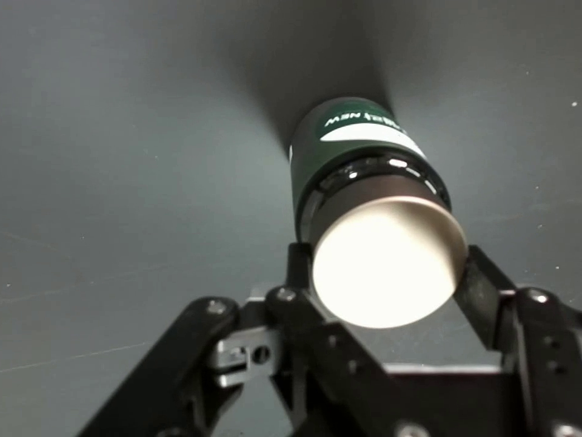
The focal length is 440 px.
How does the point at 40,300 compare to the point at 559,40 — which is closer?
the point at 559,40

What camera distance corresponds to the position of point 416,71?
0.784 ft

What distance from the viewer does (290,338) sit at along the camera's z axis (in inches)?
4.09

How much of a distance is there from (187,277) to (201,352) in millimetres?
206

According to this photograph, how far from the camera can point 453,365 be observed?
35.1 centimetres

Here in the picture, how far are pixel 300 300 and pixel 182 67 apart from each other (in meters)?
0.162

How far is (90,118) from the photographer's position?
244mm

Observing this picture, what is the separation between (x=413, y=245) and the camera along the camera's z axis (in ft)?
0.496

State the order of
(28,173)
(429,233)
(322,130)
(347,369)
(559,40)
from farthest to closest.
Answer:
(28,173) → (559,40) → (322,130) → (429,233) → (347,369)

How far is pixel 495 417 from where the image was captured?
8.2cm

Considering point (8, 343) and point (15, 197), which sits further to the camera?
point (8, 343)

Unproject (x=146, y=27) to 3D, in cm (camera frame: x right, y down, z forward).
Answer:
(-7.1, -9.5, 22.3)

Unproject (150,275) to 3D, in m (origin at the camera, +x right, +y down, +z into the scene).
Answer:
(-0.092, 0.038, 0.296)

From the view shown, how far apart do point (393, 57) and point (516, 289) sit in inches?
5.94

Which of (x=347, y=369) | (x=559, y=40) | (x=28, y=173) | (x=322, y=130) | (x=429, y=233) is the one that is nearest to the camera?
(x=347, y=369)

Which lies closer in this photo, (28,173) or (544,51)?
(544,51)

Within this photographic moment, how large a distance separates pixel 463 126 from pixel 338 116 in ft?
0.285

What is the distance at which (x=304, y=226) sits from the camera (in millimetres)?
176

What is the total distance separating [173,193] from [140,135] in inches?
1.52

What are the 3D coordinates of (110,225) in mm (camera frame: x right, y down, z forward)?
(-110, 4, 276)

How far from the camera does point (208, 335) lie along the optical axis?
10.4cm

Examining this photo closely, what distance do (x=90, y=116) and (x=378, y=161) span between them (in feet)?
0.534

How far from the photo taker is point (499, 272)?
138mm
